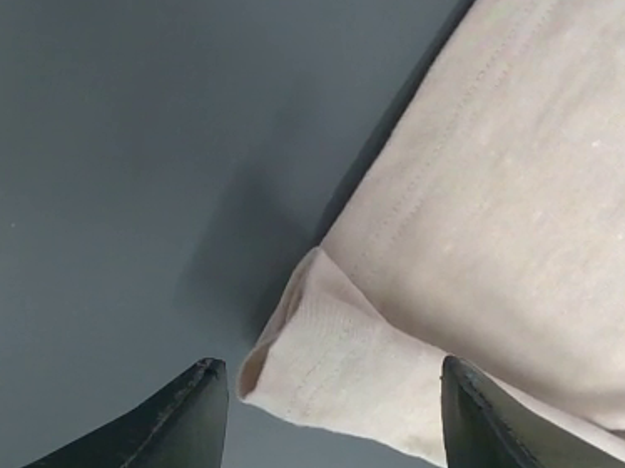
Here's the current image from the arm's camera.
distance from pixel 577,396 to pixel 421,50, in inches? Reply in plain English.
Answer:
5.7 inches or so.
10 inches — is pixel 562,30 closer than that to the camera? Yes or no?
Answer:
Yes.
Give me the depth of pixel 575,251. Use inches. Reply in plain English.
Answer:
About 9.2 inches.
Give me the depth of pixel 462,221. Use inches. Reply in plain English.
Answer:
8.6 inches.
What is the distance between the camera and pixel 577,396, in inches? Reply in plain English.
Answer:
It's roughly 9.7 inches from the lens.
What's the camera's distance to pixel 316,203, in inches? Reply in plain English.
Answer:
Roughly 8.1 inches.
